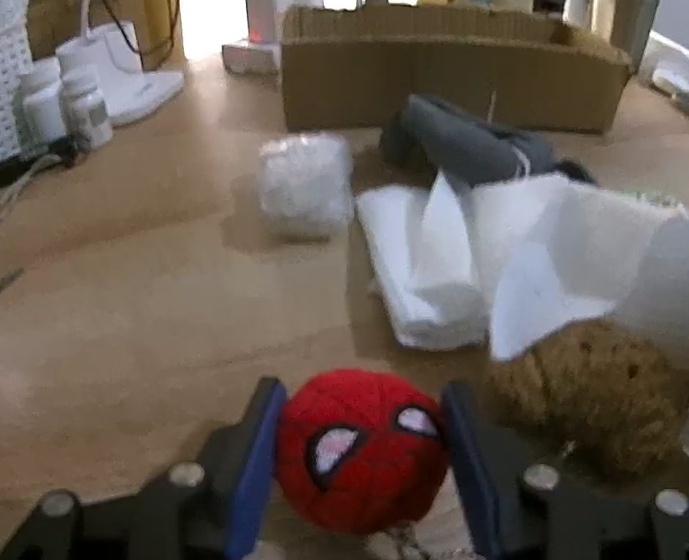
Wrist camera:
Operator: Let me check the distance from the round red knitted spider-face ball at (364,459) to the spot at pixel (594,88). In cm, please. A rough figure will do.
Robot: 31
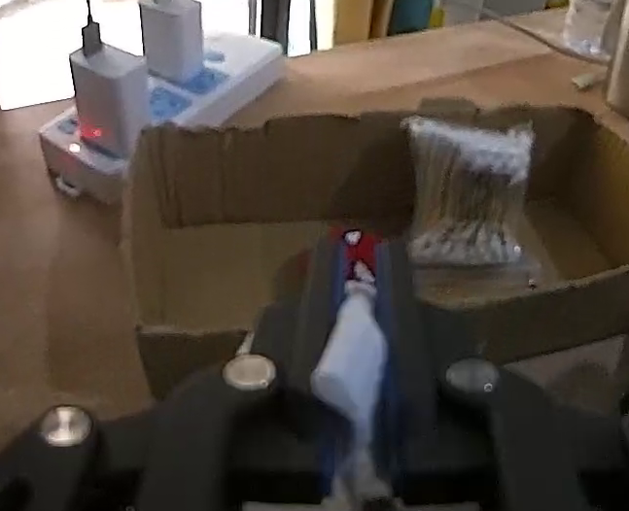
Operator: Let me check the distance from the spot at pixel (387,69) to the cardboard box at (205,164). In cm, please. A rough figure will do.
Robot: 23
